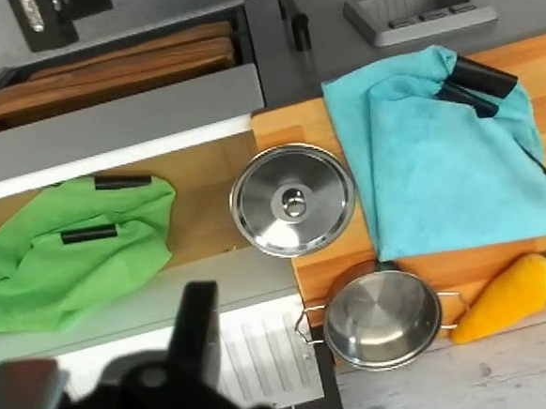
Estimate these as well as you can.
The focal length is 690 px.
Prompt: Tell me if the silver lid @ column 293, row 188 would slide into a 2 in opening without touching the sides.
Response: No

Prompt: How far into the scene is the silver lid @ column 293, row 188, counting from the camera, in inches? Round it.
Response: 21 in

